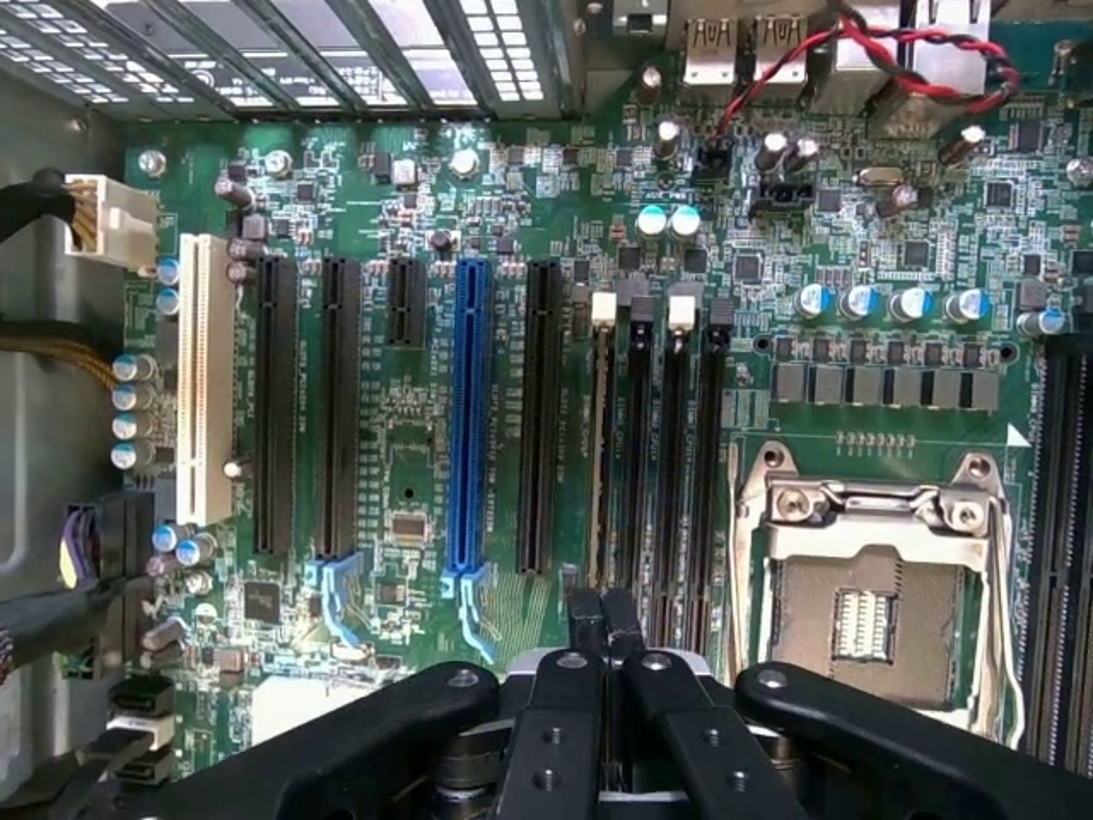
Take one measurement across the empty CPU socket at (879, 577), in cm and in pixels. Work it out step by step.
Real span ≈ 6.8 cm
Edges: (735, 569), (980, 584)
Apparent span = √((980 − 735)² + (584 − 569)²) = 245 px
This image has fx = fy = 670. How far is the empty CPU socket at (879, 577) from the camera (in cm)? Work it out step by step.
Depth = focal length × real span / apparent span = 670 × 6.8 / 245 = 18.6 cm
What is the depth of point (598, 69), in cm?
19.0
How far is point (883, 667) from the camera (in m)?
0.189
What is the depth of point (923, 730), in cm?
8.9
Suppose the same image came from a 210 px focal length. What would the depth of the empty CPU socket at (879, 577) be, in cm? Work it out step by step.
Depth = focal length × real span / apparent span = 210 × 6.8 / 245 = 5.8 cm
